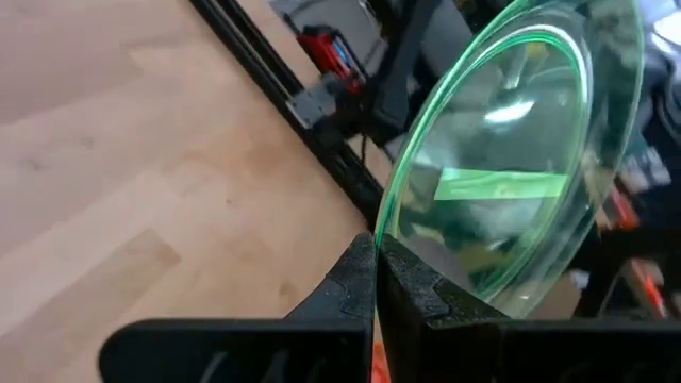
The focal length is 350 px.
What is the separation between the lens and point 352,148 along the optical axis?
62.6cm

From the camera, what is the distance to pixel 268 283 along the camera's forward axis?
1.364 feet

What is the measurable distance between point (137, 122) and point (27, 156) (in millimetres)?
106

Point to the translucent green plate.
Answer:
(500, 182)

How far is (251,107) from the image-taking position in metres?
0.512

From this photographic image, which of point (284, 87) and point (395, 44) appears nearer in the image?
point (395, 44)

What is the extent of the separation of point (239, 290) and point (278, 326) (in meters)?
0.379

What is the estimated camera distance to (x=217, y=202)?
0.410 meters

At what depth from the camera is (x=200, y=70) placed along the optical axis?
470mm

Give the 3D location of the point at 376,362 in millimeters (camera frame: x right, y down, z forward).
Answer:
(40, 204, 418)

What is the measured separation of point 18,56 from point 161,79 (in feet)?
0.424

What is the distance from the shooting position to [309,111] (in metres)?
0.568

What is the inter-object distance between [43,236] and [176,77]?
0.801 feet

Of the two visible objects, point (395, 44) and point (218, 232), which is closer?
point (218, 232)

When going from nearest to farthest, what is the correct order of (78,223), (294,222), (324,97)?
(78,223), (294,222), (324,97)

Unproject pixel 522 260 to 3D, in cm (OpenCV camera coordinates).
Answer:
(8.8, 3.2, 16.8)

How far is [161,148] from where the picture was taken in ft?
1.267

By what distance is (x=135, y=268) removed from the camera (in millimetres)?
321
